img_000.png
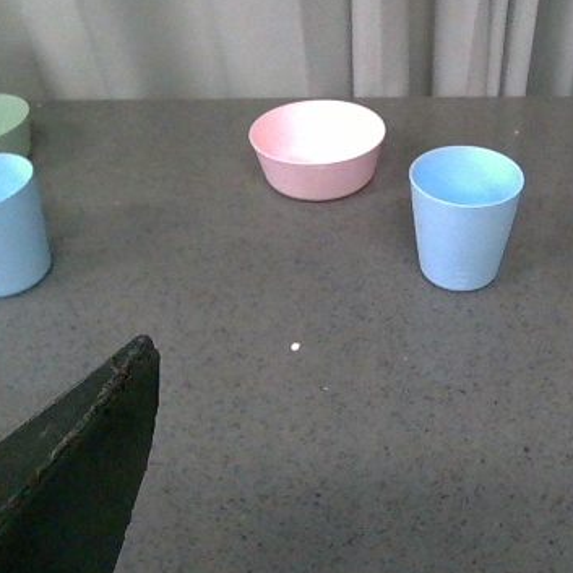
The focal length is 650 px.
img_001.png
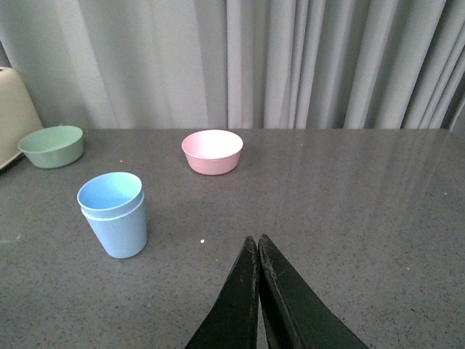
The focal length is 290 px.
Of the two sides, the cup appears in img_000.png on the right.
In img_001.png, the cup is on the left.
